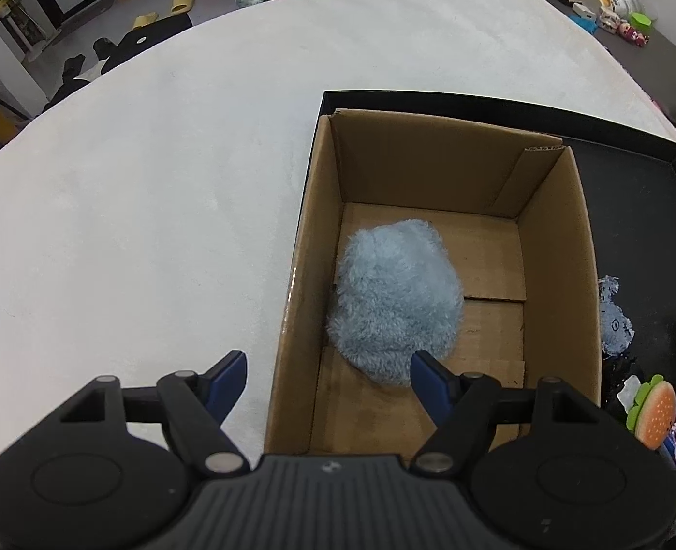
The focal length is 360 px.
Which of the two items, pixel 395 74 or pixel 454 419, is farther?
pixel 395 74

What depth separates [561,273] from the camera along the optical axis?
17.3 centimetres

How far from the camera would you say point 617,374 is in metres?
0.184

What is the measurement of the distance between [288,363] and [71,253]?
0.298 metres

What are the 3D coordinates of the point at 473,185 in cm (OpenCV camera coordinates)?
(8.7, -5.7, 21.6)

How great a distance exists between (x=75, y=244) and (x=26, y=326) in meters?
0.107

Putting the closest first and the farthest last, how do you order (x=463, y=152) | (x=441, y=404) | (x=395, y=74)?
(x=441, y=404) < (x=463, y=152) < (x=395, y=74)

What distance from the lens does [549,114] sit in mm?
254

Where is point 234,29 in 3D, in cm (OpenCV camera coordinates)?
(-14.2, -34.0, 40.2)

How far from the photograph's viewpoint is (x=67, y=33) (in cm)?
153.4

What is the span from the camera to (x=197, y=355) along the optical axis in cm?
24.2

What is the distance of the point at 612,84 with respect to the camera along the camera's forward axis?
0.975 feet

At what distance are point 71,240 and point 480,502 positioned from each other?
39.9 cm

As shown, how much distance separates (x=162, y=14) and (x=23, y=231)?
1650 mm

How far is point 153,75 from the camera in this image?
1.270 ft

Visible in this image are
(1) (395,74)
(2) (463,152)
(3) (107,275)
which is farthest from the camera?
(1) (395,74)

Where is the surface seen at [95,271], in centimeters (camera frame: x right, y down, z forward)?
(-22.5, -0.3, 28.1)

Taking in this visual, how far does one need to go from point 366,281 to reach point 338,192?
0.091 m

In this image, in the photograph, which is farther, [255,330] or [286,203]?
[286,203]

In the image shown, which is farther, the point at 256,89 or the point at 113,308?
the point at 256,89

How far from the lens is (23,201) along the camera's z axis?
34.0 centimetres

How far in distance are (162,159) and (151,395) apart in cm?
30.5

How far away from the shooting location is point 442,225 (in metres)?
0.245
